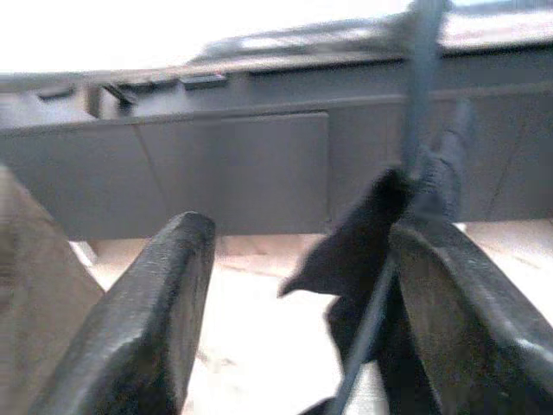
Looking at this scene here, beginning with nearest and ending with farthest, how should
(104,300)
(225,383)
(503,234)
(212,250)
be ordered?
(104,300), (212,250), (225,383), (503,234)

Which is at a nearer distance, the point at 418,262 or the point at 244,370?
the point at 418,262

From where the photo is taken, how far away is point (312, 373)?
0.762 meters

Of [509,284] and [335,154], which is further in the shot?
[335,154]

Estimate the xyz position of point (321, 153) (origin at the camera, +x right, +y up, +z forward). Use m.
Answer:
(0.080, 0.099, 0.650)

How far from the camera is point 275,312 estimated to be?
869mm

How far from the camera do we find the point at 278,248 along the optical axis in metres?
1.010

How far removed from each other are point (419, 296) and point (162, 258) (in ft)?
0.188

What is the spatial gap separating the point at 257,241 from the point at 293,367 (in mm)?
377

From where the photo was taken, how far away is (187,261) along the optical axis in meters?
0.070

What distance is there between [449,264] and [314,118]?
56.0 cm

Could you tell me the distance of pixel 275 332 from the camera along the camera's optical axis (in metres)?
0.834

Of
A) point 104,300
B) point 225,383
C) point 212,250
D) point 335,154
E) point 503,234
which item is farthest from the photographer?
point 503,234

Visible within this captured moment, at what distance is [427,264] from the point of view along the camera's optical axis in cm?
7.5

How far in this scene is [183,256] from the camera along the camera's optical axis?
0.230ft

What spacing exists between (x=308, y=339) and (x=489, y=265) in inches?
31.78

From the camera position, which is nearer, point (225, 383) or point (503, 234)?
point (225, 383)

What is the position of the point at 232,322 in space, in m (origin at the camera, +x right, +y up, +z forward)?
(-0.116, -0.287, 0.864)

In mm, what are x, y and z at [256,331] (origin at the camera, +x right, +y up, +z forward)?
(-55, -302, 840)

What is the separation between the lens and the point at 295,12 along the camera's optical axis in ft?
0.299

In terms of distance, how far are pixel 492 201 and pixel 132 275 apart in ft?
2.599

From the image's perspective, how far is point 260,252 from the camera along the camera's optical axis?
1.006 metres

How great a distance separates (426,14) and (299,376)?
31.44 inches
